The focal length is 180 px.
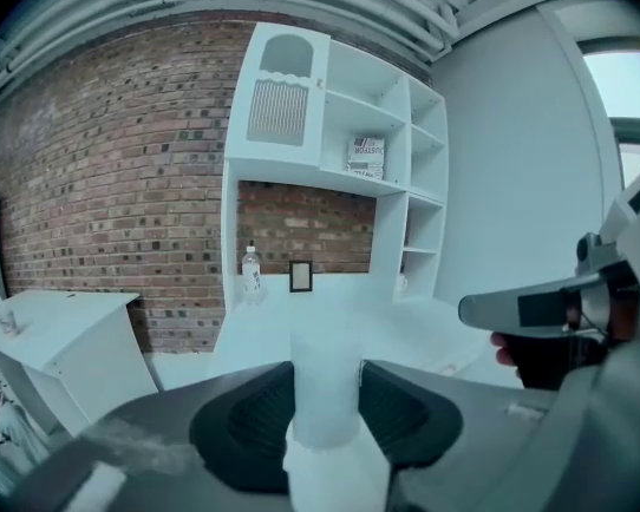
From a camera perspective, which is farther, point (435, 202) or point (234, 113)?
point (435, 202)

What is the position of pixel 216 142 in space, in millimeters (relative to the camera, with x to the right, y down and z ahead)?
(-475, -538, 690)

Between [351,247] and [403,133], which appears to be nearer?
[403,133]

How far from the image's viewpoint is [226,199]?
49.7 centimetres

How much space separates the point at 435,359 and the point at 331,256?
0.68 meters

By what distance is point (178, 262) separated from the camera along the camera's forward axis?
718 millimetres

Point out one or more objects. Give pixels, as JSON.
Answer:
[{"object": "small white cylinder", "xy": [324, 378]}, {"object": "water bottle", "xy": [250, 273]}]

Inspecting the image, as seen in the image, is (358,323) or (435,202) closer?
(358,323)

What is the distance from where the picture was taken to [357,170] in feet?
2.62

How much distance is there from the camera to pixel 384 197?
84.2cm

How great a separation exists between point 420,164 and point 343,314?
3.052 feet

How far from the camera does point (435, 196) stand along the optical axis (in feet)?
2.48

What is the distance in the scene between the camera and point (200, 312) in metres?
0.78

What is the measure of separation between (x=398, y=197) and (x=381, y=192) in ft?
0.28

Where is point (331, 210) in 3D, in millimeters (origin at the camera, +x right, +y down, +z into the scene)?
(58, -238, 917)

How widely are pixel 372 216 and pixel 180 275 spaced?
1065 millimetres

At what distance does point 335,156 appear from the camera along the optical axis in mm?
803

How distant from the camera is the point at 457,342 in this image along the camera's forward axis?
0.45 m
